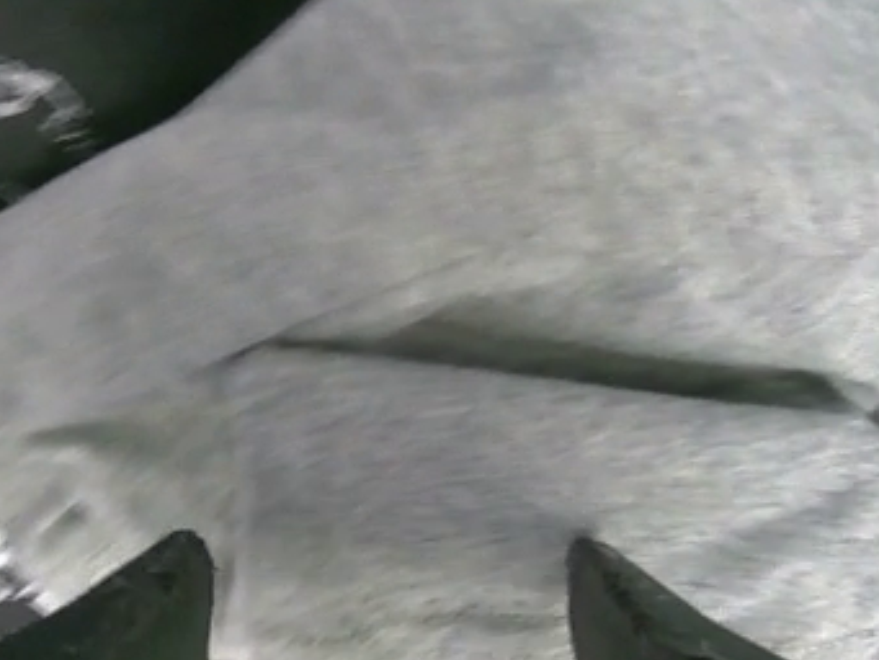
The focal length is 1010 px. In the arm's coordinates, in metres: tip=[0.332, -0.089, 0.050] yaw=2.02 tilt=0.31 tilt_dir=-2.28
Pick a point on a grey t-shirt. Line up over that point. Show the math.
Grey t-shirt: at (723, 194)
Where the gripper would land: (390, 560)
Offset right in the picture ≈ 0.037 m
Offset up in the picture ≈ 0.059 m
Picture right, in the arm's axes = (cos(yaw), sin(yaw)) = (cos(2.02), sin(2.02)) = (-0.434, 0.901)
Picture up, in the arm's axes = (-sin(yaw), cos(yaw)) = (-0.901, -0.434)
Move = offset right * picture right + offset up * picture up = 0.037 * (-0.434, 0.901) + 0.059 * (-0.901, -0.434) = (-0.069, 0.008) m
Goal = tip + move = (0.332, -0.089) + (-0.069, 0.008) = (0.263, -0.081) m
Distance to move = sqrt((-0.069)^2 + 0.008^2) = 0.069 m
Already lined up (within 0.02 m)? 0.069 >= 0.02, so no
